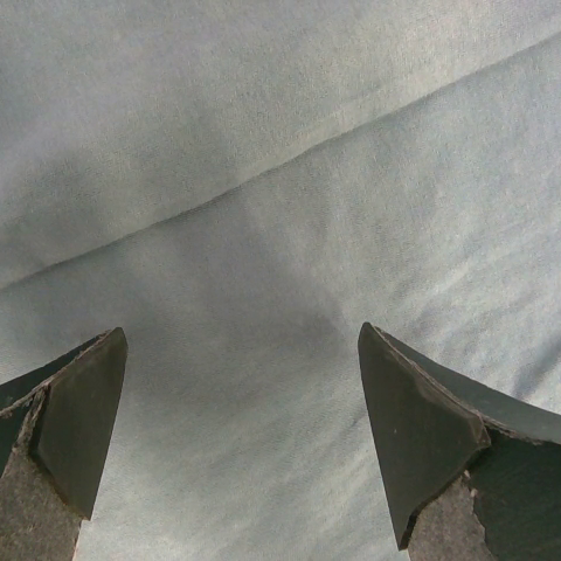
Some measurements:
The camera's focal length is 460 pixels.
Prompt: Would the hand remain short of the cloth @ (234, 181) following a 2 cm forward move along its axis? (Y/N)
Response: Y.

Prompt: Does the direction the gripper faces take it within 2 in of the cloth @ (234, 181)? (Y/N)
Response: Y.

